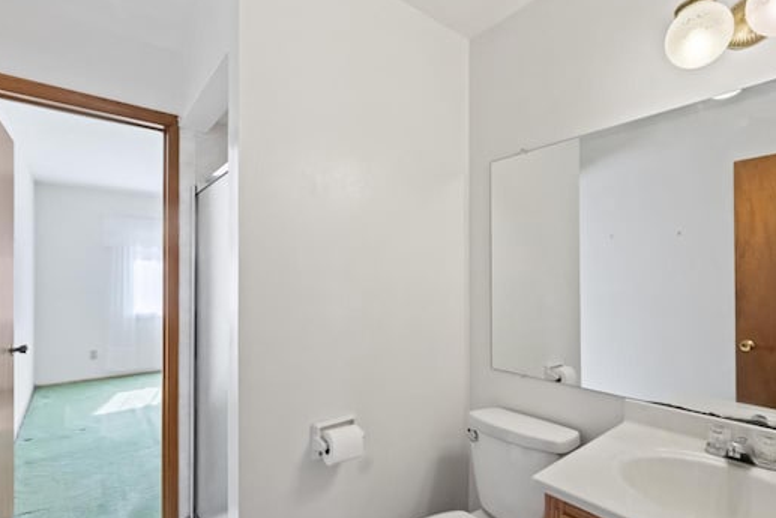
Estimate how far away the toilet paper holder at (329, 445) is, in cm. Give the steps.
Endpoints: (312, 425), (356, 425)
Physical size ≈ 14.8 cm
Apparent size = 356 - 312 = 44 px
Focal length ≈ 400 px
Depth = focal length × physical size / apparent size = 400 × 14.8 / 44 = 134.5 cm
